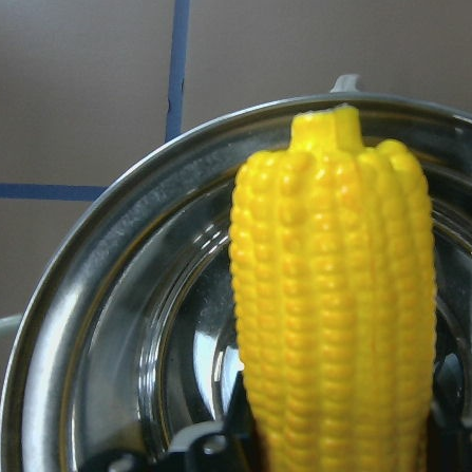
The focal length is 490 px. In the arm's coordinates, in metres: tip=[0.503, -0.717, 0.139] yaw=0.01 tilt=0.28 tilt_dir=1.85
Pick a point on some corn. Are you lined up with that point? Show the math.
Corn: pixel (331, 231)
Where the gripper would land: (333, 396)
Error right in the image: about 0.001 m
Error up in the image: about 0.048 m
Image right, in the arm's axes = (cos(yaw), sin(yaw)) = (cos(0.01), sin(0.01)) = (1.000, 0.010)
Image up, in the arm's axes = (-sin(yaw), cos(yaw)) = (-0.010, 1.000)
Move = error right * image right + error up * image up = 0.001 * (1.000, 0.010) + 0.048 * (-0.010, 1.000) = (0.001, 0.048) m
New position = tip + move = (0.503, -0.717) + (0.001, 0.048) = (0.504, -0.669) m
Distance to move = sqrt(0.001^2 + 0.048^2) = 0.048 m
Lined up (within 0.02 m)? 0.048 >= 0.02, so no
